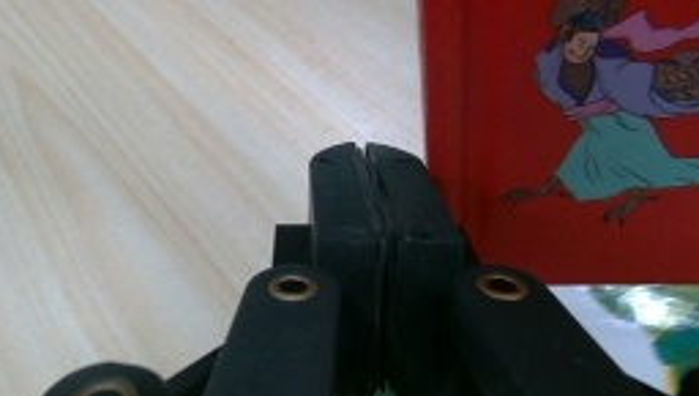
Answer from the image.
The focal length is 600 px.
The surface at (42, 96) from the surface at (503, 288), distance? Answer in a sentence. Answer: Going straight from the surface at (42, 96) to the surface at (503, 288) covers 17.6 centimeters.
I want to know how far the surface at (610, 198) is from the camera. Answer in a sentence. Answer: The camera is separated from the surface at (610, 198) by 9.9 centimeters.
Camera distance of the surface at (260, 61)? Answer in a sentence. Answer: Looking through the camera, the surface at (260, 61) is about 19.8 centimeters away.
